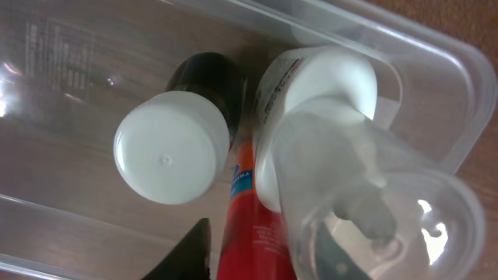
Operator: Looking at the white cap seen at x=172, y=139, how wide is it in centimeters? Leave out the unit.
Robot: 3.2
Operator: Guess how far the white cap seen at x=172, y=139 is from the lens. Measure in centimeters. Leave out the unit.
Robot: 6.5
